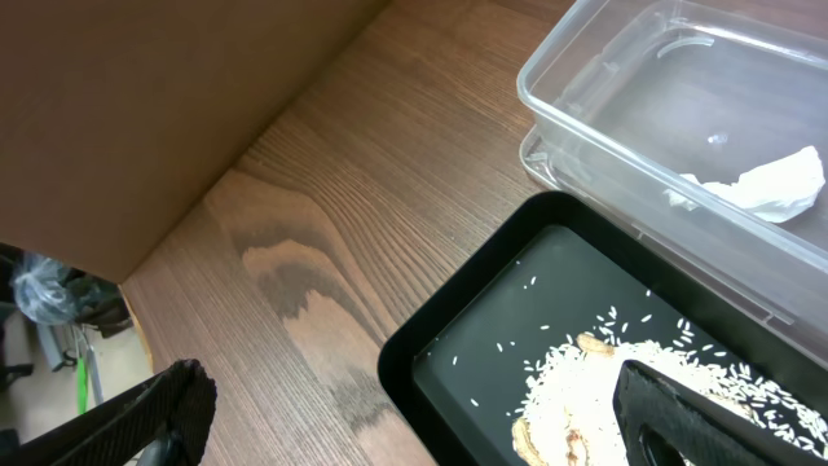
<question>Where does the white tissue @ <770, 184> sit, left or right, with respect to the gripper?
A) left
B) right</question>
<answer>B</answer>
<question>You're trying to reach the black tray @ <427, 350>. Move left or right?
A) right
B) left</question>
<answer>A</answer>
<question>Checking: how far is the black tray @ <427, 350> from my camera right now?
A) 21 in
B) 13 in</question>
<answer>B</answer>
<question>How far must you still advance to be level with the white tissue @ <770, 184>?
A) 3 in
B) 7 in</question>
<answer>B</answer>
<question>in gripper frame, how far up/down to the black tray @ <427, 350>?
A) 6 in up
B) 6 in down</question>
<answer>B</answer>
